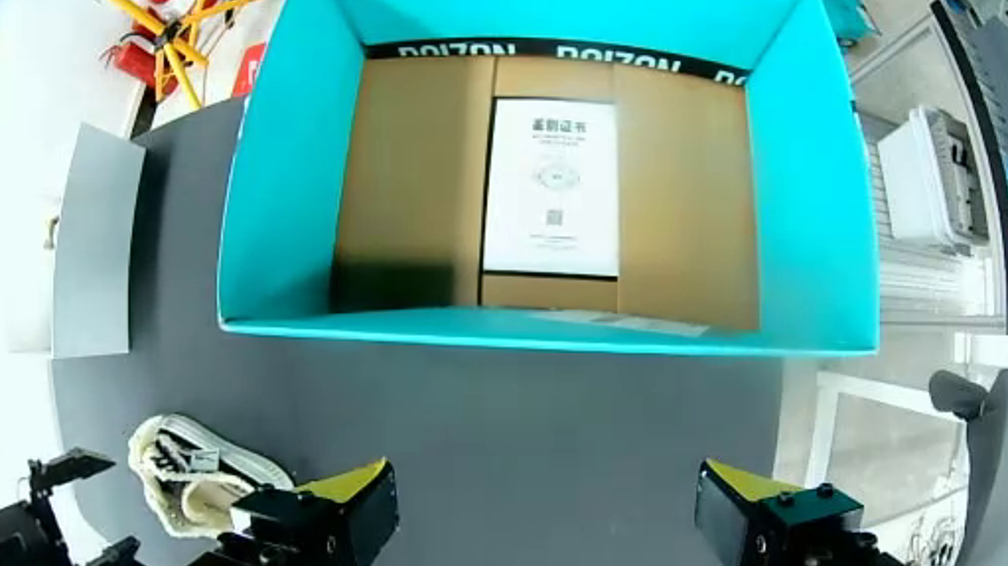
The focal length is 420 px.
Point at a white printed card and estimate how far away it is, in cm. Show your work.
Position in the image: (553, 188)
Endpoints: (488, 185), (616, 190)
Size in the image = sqrt((616 - 488)^2 + (190 - 185)^2) = 128 px
Physical size ≈ 11.1 cm
Distance = focal length * physical size / size in the image = 420 * 11.1 / 128 = 36.4 cm
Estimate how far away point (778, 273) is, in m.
0.32
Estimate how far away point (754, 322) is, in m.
0.35
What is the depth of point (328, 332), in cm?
19.3
